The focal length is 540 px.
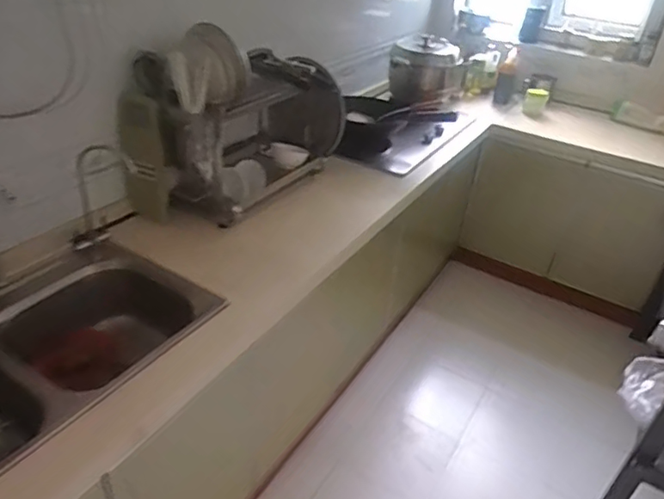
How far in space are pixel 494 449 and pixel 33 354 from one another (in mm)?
1379

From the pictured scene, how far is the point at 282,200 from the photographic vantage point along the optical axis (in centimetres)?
148.5

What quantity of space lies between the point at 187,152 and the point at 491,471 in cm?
133.6

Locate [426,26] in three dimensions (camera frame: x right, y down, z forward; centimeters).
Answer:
(47.4, -112.4, 270.6)

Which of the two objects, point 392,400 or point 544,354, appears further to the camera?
point 544,354

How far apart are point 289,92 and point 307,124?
0.532 ft

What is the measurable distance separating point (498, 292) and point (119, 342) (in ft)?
6.243

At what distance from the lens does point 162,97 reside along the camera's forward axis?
1243 millimetres

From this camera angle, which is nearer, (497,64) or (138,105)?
(138,105)

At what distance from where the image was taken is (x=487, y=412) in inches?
71.26

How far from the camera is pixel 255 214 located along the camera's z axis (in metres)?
1.440

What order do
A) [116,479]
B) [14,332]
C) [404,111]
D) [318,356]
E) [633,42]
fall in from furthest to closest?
[633,42] → [404,111] → [318,356] → [14,332] → [116,479]

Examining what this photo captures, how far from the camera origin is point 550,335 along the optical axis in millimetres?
2633

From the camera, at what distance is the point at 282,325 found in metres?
1.259

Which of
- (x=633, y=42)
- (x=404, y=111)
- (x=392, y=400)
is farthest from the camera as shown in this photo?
(x=633, y=42)

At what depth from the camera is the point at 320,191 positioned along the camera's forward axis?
1552 millimetres

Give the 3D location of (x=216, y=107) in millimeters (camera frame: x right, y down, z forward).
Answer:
(-279, -341, 1295)

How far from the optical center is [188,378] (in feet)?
3.306

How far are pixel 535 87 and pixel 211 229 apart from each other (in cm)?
183.0

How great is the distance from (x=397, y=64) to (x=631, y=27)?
123.1 cm

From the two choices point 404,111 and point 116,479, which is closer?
point 116,479

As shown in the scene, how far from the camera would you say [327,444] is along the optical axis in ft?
5.611

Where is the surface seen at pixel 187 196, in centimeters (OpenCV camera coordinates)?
(-36.5, -13.3, 135.4)
